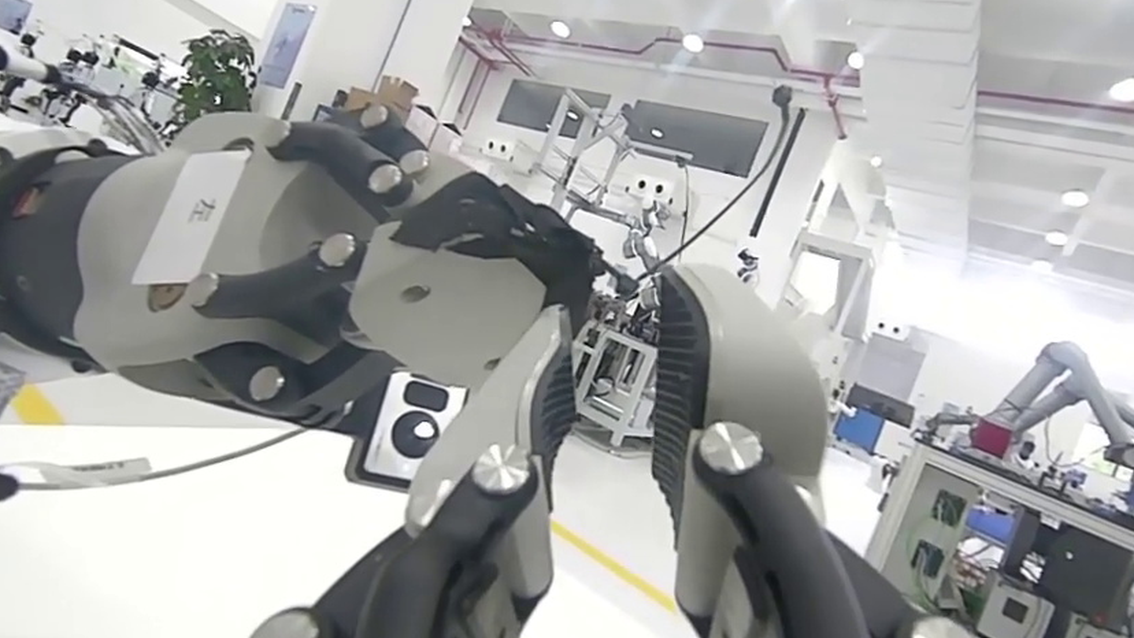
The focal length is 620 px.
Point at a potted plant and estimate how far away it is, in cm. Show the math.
Location: (219, 60)
Opposite edges: (182, 78), (251, 90)
Span in the image = sqrt((251 - 182)^2 + (90 - 78)^2) = 70 px
Real span ≈ 57.3 cm
Distance from the camera = focal length * real span / span in the image = 620 * 57.3 / 70 = 507.5 cm
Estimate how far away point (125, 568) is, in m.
0.433
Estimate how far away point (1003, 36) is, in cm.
651.3
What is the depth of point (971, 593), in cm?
294.9
